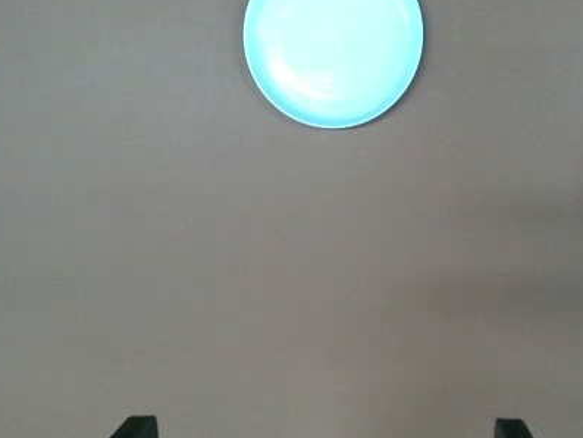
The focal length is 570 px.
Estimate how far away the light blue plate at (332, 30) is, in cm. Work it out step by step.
Actual span ≈ 18.4 cm
Edges: (244, 34), (422, 34)
Span in pixels = 422 − 244 = 178 px
Distance from the camera = focal length × actual span ÷ span in pixels = 570 × 18.4 ÷ 178 = 58.9 cm
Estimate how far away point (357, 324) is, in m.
0.66
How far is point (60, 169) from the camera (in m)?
0.64
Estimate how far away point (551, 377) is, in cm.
65.9
